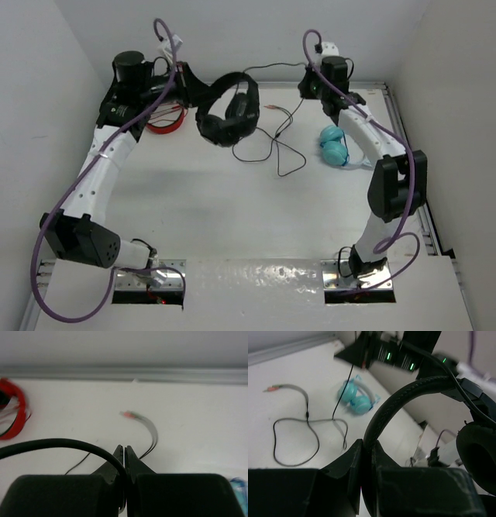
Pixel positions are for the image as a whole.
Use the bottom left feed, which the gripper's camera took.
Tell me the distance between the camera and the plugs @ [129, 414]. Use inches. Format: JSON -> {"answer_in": 16.6}
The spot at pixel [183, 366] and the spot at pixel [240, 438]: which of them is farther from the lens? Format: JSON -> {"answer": "spot at pixel [183, 366]"}
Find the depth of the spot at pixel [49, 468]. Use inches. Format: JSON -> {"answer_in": 16.8}
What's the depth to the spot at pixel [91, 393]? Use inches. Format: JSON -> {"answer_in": 18.6}
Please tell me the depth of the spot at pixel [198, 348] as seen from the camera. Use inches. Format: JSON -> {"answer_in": 14.5}
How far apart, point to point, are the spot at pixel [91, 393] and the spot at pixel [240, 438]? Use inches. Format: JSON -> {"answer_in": 16.1}
